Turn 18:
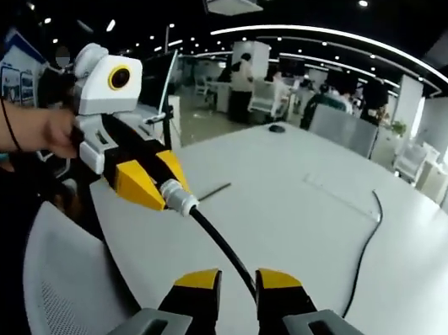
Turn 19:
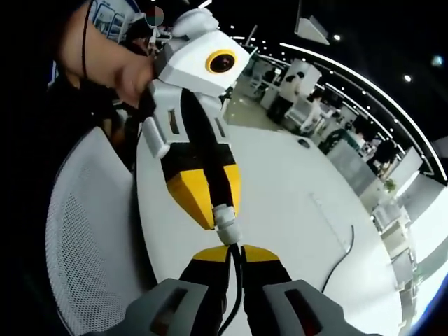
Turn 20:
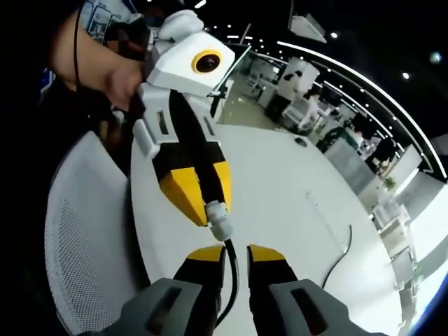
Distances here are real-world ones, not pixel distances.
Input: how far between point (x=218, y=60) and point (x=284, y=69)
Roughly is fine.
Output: approximately 6006 millimetres
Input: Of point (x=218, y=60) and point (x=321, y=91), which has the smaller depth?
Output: point (x=218, y=60)
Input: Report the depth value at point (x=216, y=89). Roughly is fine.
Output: approximately 520 millimetres
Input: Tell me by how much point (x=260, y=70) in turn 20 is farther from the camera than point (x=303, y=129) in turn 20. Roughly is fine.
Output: approximately 1578 millimetres
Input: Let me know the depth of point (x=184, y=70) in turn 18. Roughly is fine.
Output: approximately 4793 millimetres
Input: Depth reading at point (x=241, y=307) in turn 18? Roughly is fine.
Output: approximately 221 millimetres
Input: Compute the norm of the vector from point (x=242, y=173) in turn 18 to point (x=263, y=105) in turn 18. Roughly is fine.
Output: approximately 2528 millimetres
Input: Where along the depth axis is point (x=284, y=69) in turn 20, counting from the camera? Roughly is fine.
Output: approximately 4259 millimetres
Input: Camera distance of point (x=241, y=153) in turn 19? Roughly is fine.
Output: approximately 553 millimetres
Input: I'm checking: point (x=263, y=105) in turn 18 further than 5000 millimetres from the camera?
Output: no
